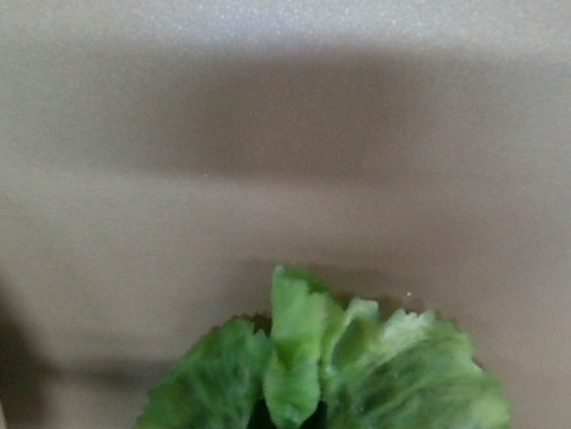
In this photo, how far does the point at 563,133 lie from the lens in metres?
0.132

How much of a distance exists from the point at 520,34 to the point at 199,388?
0.133 meters

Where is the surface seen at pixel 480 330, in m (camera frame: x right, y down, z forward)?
(0.060, 0.036, 0.151)

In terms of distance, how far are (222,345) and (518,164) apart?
0.098 m

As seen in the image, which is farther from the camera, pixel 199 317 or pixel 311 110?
pixel 199 317

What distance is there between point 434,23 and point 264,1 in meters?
0.043

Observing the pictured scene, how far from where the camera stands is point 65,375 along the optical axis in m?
0.167

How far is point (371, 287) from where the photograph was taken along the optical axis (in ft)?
0.491

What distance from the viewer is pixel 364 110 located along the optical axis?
5.35 inches

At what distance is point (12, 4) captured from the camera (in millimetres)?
137

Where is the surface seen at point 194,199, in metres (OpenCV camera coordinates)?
(-0.025, -0.004, 0.147)

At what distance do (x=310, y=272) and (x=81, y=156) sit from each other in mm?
72

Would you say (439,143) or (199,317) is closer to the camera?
(439,143)

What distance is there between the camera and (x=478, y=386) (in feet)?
0.488

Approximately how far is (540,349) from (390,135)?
8.2 cm

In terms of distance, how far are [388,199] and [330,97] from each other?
0.106 feet

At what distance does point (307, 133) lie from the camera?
0.456 feet

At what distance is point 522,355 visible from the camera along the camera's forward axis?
0.152 meters

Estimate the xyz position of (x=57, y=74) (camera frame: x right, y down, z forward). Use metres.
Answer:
(-0.059, -0.036, 0.141)

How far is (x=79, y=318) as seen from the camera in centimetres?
16.1
